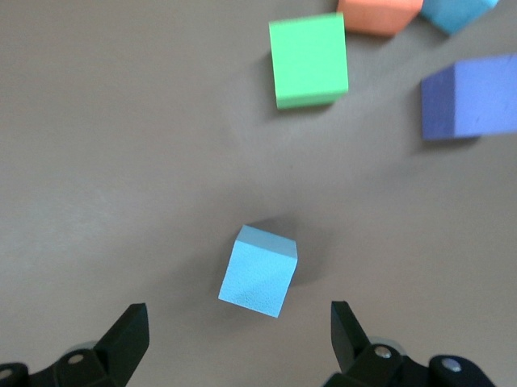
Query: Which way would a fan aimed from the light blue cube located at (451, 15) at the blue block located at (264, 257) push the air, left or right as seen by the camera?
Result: Left.
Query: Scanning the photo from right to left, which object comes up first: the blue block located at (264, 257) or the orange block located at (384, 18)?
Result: The orange block.
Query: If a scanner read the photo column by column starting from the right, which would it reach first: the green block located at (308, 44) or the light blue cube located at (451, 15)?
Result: The light blue cube.
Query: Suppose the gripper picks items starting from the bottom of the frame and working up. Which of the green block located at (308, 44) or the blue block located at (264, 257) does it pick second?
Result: The green block.
